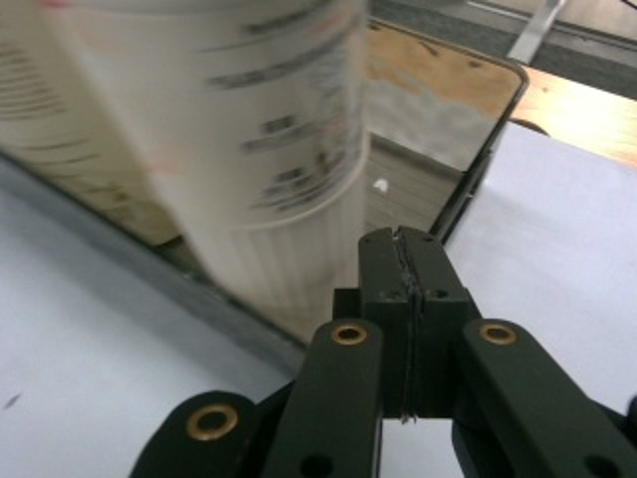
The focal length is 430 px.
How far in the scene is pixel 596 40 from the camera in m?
1.26

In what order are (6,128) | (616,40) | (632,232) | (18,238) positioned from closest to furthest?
(6,128) < (632,232) < (18,238) < (616,40)

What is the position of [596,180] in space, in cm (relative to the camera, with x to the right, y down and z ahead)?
(16.2, -3.4, 23.7)

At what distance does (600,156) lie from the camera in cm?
24.6

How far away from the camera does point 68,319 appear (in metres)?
0.22

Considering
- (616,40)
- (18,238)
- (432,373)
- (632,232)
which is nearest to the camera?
(432,373)

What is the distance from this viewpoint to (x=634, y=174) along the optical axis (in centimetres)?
23.8

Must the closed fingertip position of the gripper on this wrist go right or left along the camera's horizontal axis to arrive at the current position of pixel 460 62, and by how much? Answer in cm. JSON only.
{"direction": "right", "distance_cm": 4.8}

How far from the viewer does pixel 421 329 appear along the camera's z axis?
7.8 cm

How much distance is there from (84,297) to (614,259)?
0.27 m

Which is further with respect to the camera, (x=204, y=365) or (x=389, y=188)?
(x=389, y=188)

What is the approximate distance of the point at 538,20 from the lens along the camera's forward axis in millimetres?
1298

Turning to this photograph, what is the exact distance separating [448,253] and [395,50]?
107 mm

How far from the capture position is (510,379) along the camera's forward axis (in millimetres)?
58

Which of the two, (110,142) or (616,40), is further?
(616,40)

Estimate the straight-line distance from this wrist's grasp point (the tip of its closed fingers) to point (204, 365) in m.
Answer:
0.13

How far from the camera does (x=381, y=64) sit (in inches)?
8.89

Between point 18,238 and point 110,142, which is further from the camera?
point 18,238

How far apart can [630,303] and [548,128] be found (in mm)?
136

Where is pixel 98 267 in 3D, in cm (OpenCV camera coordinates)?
(-11.4, 1.5, 23.5)

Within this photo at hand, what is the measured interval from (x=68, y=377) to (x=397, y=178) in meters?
0.19

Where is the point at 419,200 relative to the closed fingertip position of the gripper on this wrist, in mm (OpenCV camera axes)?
(38, -28, 129)

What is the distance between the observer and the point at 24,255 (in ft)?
0.80

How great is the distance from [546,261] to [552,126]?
121 mm

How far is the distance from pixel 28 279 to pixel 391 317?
0.23 metres

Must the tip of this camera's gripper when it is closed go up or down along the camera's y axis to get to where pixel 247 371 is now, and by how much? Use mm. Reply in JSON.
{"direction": "down", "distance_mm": 53}

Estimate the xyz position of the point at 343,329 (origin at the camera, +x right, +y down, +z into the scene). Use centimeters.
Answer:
(0.4, 1.5, 7.3)
